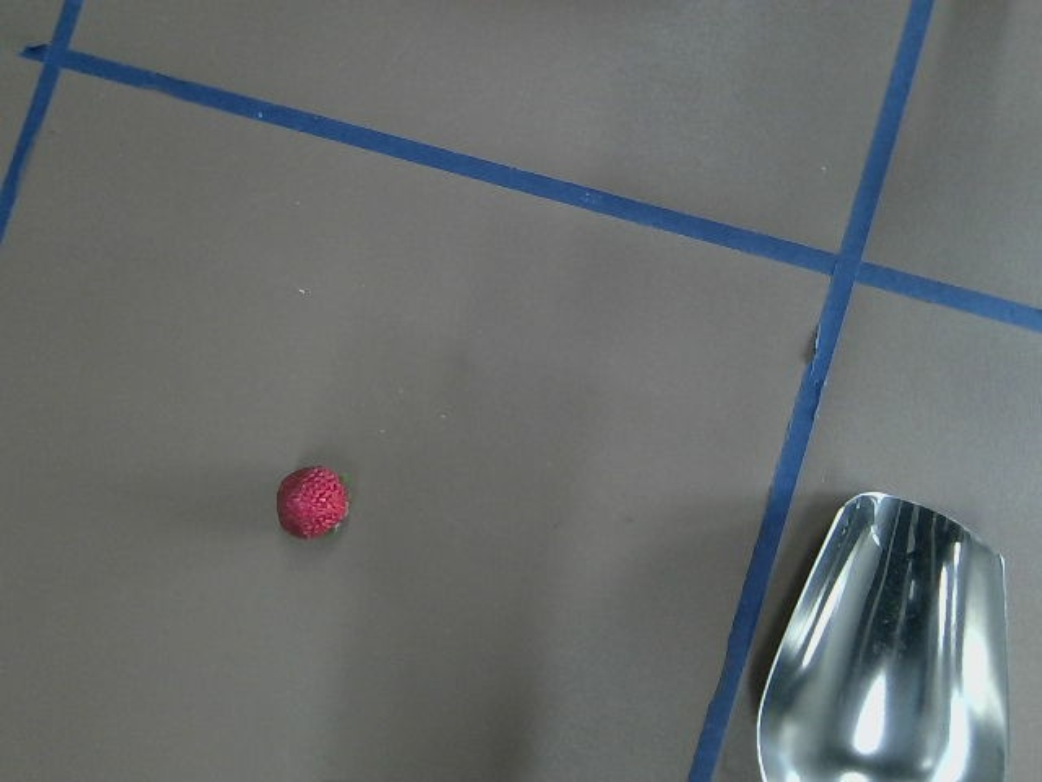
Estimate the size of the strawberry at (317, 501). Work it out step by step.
Real size ≈ 3.1 cm
Edges: (277, 501), (349, 501)
Size in pixels = 349 - 277 = 72 px
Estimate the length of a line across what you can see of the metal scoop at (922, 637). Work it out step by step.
Real size ≈ 9.1 cm
Edges: (783, 637), (1005, 637)
Size in pixels = 1005 - 783 = 222 px
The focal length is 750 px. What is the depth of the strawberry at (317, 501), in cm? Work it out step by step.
Depth = focal length × real size / size in pixels = 750 × 3.1 / 72 = 32.3 cm
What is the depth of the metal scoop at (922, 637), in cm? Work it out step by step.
Depth = focal length × real size / size in pixels = 750 × 9.1 / 222 = 30.7 cm
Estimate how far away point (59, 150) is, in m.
0.372
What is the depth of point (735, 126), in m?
0.350
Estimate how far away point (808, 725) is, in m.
0.316
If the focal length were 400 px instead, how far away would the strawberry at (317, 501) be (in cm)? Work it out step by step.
Depth = focal length × real size / size in pixels = 400 × 3.1 / 72 = 17.2 cm
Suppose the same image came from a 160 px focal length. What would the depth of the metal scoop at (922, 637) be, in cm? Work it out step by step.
Depth = focal length × real size / size in pixels = 160 × 9.1 / 222 = 6.6 cm
